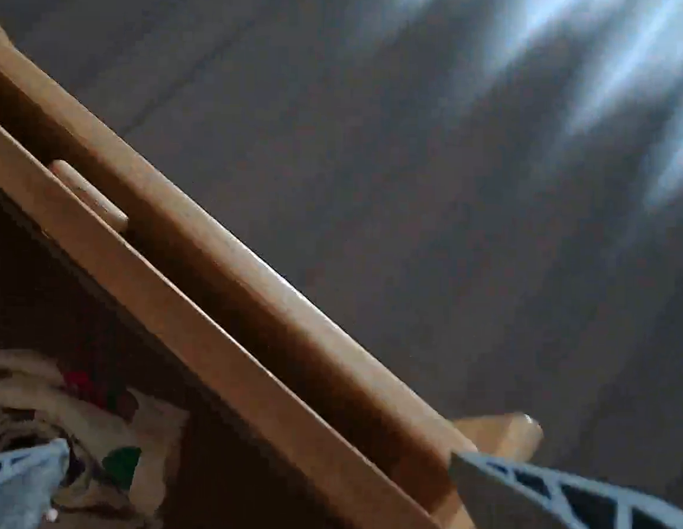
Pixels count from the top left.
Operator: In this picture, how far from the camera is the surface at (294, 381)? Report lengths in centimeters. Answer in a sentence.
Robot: The depth of the surface at (294, 381) is 23.8 centimeters.
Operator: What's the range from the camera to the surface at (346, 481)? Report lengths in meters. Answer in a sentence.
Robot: The depth of the surface at (346, 481) is 0.195 meters.
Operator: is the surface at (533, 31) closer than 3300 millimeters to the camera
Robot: Yes
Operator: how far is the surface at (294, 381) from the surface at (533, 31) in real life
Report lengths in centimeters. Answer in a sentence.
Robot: As the crow flies, the surface at (533, 31) to the surface at (294, 381) is 136.4 centimeters.
